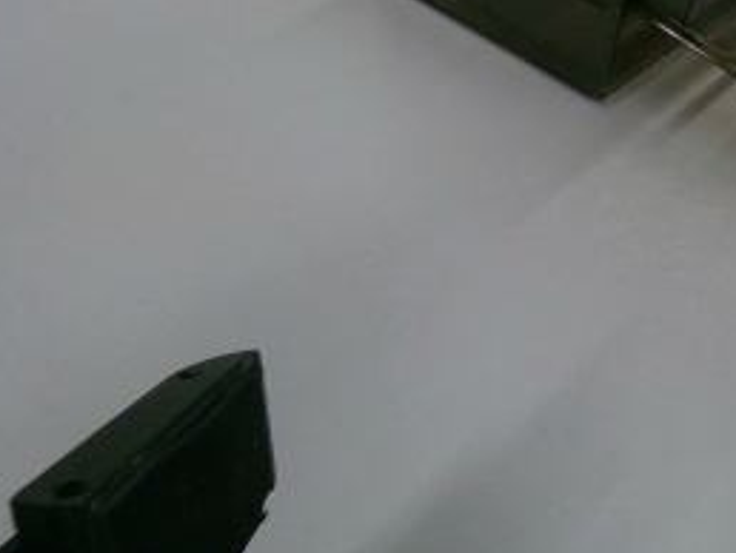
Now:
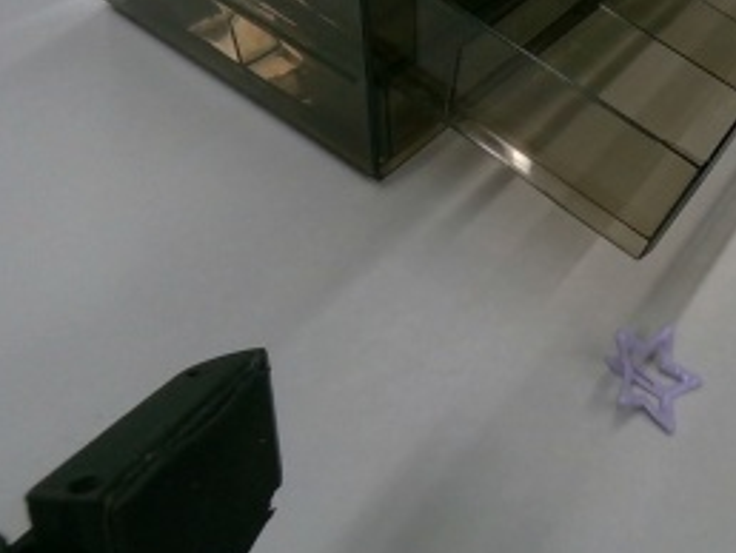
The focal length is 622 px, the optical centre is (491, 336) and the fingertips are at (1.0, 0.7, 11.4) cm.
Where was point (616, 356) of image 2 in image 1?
out of view
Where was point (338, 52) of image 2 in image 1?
out of view
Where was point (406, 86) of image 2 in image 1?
[643, 12]
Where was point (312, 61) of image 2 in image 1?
out of view
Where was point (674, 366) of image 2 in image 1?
out of view
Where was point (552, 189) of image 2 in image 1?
out of view
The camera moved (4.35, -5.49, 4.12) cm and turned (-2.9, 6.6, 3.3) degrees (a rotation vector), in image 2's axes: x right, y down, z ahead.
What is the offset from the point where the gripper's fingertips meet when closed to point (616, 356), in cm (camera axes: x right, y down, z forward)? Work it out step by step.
In image 1: out of view, so can't triangulate
Estimated depth: about 17.0 cm
Right of the camera = (x - centre x) * depth / focal length = (616 - 491) * 17.0 / 622 = 3.4 cm
Down from the camera = (y - centre y) * depth / focal length = (356 - 336) * 17.0 / 622 = 0.5 cm
From the fingertips = (right, down, depth) - fingertips = (3.4, 0.5, 17.0) - (1.0, 0.7, 11.4) = (2.4, -0.2, 5.6) cm
Between the fingers? no
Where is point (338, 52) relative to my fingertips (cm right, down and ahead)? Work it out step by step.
In image 1: out of view, so can't triangulate
Estimated depth: about 16.0 cm
Right of the camera = (x - centre x) * depth / focal length = (338 - 491) * 16.0 / 622 = -3.9 cm
Down from the camera = (y - centre y) * depth / focal length = (52 - 336) * 16.0 / 622 = -7.3 cm
From the fingertips = (right, down, depth) - fingertips = (-3.9, -7.3, 16.0) - (1.0, 0.7, 11.4) = (-4.9, -8.0, 4.6) cm
Between the fingers? no
